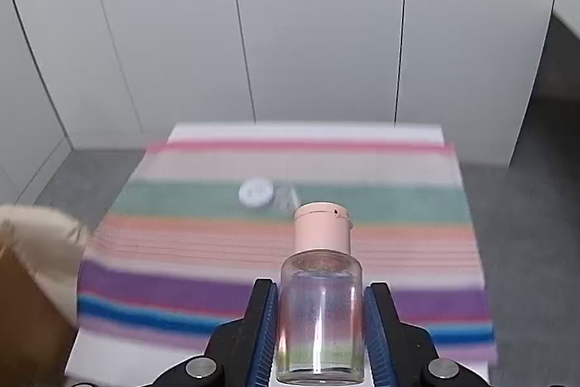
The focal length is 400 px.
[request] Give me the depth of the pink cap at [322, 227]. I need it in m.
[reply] ~0.133 meters
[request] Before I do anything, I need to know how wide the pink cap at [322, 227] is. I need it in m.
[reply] ~0.020 meters
